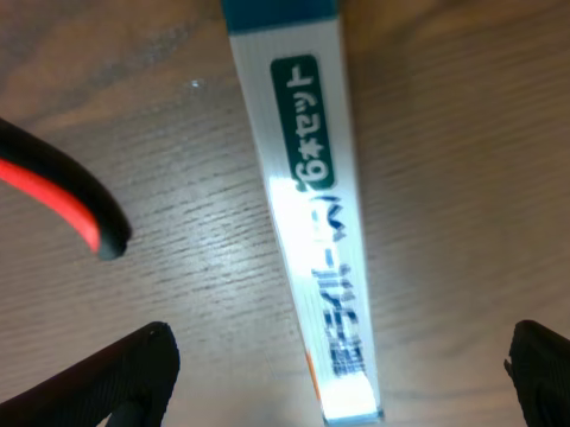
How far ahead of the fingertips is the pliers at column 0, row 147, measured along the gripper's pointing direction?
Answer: 2.6 in
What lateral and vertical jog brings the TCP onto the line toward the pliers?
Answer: left 5.0 in, up 1.3 in
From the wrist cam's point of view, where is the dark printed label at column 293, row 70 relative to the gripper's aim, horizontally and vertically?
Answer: left 0.3 in, up 2.6 in
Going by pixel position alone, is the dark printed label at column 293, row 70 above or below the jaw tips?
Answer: above
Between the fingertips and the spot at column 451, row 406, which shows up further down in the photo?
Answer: the spot at column 451, row 406
